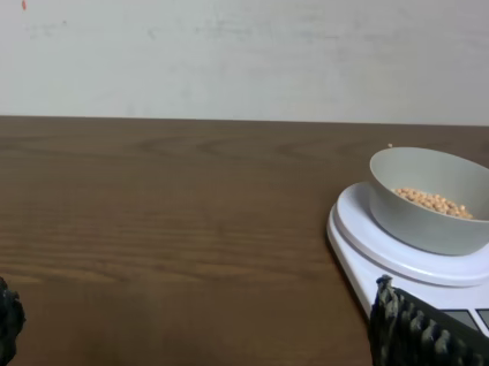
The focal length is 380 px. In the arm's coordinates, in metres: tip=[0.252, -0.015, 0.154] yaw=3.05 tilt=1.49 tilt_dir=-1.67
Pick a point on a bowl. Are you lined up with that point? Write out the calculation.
Bowl: at (430, 170)
Going straight down, the gripper lands: below the image
Error right in the image: about 0.233 m
Error up in the image: about 0.251 m
Image right, in the arm's axes = (cos(yaw), sin(yaw)) = (cos(3.05), sin(3.05)) = (-0.996, 0.091)
Image up, in the arm's axes = (-sin(yaw), cos(yaw)) = (-0.091, -0.996)
Move = error right * image right + error up * image up = 0.233 * (-0.996, 0.091) + 0.251 * (-0.091, -0.996) = (-0.255, -0.229) m
Goal = tip + move = (0.252, -0.015) + (-0.255, -0.229) = (-0.003, -0.244) m
Distance to move = sqrt((-0.255)^2 + (-0.229)^2) = 0.343 m
Lined up (within 0.02 m)? 0.343 >= 0.02, so no
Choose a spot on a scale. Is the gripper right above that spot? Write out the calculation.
Scale: at (476, 286)
Going straight down, the gripper lands: below the image
Error right in the image: about 0.230 m
Error up in the image: about 0.146 m
Image right, in the arm's axes = (cos(yaw), sin(yaw)) = (cos(3.05), sin(3.05)) = (-0.996, 0.091)
Image up, in the arm's axes = (-sin(yaw), cos(yaw)) = (-0.091, -0.996)
Move = error right * image right + error up * image up = 0.230 * (-0.996, 0.091) + 0.146 * (-0.091, -0.996) = (-0.242, -0.124) m
Goal = tip + move = (0.252, -0.015) + (-0.242, -0.124) = (0.010, -0.139) m
Distance to move = sqrt((-0.242)^2 + (-0.124)^2) = 0.272 m
Lined up (within 0.02 m)? 0.272 >= 0.02, so no
